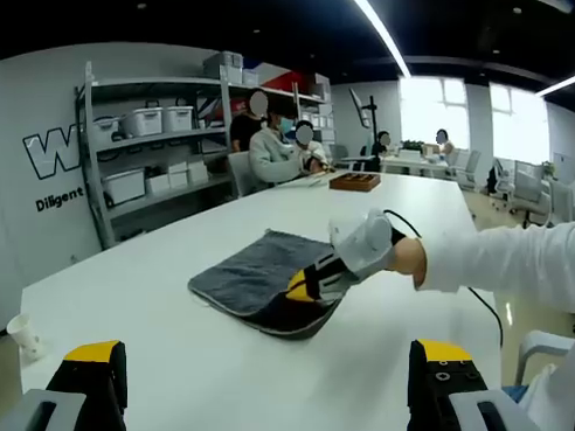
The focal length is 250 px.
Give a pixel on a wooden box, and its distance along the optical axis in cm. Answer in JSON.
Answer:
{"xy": [357, 181], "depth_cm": 144.6}

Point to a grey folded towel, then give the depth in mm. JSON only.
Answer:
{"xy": [255, 269], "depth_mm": 588}

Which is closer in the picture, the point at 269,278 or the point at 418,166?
the point at 269,278

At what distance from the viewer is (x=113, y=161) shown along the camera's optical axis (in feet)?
6.80

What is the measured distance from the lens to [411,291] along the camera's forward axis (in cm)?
46.8

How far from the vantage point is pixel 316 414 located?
9.19 inches

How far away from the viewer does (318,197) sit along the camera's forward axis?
1.29m

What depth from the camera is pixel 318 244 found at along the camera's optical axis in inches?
27.72

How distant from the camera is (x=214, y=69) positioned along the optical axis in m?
2.56

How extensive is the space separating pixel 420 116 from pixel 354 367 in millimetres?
6525

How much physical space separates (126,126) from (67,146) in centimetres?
70.9

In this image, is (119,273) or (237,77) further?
(237,77)

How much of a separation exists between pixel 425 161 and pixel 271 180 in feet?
8.89

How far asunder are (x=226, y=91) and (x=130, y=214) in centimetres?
170.6

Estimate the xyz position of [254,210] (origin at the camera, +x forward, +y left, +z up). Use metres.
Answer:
(1.131, 0.153, 0.022)

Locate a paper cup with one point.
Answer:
(23, 332)

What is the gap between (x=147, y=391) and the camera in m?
0.25

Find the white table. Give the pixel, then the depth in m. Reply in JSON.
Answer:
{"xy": [189, 411], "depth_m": 0.229}

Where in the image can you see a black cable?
(483,301)

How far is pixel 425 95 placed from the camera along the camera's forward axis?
4.97 m

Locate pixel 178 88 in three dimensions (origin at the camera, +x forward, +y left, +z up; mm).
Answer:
(2238, 1138, 1414)
